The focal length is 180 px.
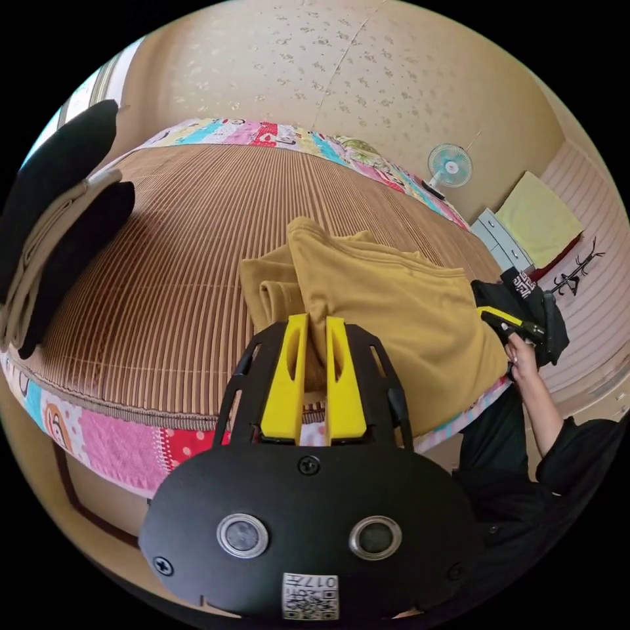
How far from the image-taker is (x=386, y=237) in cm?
47.0

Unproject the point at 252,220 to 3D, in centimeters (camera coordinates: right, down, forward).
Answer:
(-13.0, -20.2, 31.9)

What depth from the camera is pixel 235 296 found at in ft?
0.773

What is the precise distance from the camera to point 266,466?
45 mm

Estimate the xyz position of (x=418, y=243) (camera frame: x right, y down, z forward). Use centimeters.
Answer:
(34.8, -27.6, 55.2)

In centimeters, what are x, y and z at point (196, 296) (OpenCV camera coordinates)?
(-16.4, -3.5, 21.7)

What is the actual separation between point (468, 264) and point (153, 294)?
112.2cm

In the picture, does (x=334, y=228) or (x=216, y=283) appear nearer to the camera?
(x=216, y=283)

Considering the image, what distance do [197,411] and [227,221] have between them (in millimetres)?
323

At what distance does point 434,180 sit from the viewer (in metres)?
1.310

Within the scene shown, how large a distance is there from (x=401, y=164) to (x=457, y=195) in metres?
0.924

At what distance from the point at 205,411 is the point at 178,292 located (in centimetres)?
16.1

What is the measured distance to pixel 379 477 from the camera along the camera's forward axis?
0.138ft

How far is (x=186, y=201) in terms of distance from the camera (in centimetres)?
29.4

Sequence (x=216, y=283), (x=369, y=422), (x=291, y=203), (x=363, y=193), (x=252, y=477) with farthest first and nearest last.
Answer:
1. (x=363, y=193)
2. (x=291, y=203)
3. (x=216, y=283)
4. (x=369, y=422)
5. (x=252, y=477)

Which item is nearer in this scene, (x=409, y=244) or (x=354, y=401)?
(x=354, y=401)

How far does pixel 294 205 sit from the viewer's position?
1.285ft

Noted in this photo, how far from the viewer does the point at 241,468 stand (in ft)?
0.141

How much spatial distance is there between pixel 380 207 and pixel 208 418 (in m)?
0.763

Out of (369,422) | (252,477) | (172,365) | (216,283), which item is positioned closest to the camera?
(252,477)

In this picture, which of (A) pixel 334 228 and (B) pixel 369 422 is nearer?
(B) pixel 369 422

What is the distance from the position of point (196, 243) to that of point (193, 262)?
0.044 metres

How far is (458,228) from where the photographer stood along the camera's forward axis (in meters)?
1.019
